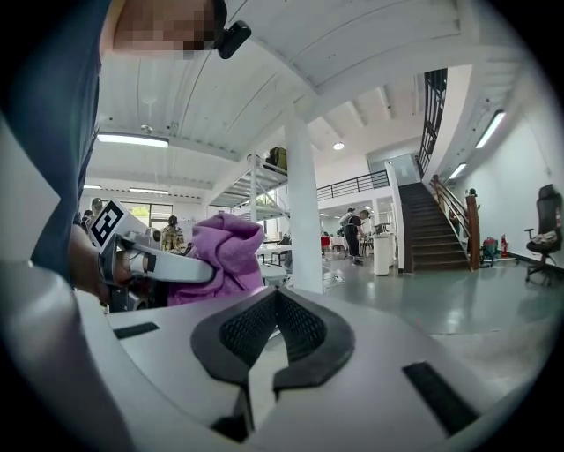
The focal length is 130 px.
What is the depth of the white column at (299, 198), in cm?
142.0
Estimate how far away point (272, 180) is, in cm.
170.5
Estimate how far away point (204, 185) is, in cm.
386.6
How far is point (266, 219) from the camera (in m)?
2.074
